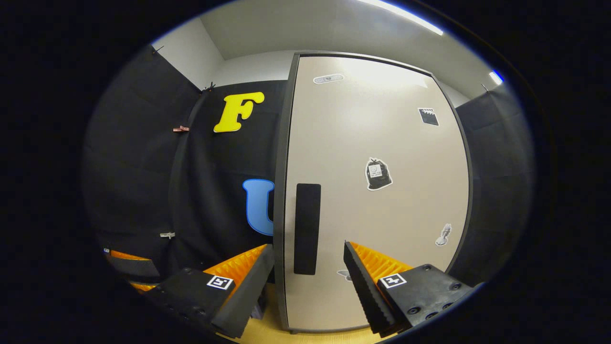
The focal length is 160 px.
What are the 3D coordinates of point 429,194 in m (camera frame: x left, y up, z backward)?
(-0.197, -0.034, -0.184)

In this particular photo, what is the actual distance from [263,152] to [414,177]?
0.703 meters

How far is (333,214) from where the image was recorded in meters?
0.202

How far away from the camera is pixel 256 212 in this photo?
72.4cm

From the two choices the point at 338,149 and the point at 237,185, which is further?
the point at 237,185

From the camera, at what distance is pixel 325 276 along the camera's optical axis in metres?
0.187

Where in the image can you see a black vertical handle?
[307,229]

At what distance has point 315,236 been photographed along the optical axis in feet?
0.645

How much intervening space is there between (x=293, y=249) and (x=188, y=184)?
87.2cm

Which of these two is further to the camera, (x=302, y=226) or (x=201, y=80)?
(x=201, y=80)

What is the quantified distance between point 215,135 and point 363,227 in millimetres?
922

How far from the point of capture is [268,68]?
84.3cm

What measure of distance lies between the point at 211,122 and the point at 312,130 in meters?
0.880

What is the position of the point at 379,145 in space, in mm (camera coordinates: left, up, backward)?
(-111, 53, -208)

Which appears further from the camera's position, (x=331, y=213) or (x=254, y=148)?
(x=254, y=148)

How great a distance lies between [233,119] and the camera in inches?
30.67

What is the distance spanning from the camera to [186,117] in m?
0.754

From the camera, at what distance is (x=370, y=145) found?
0.689ft
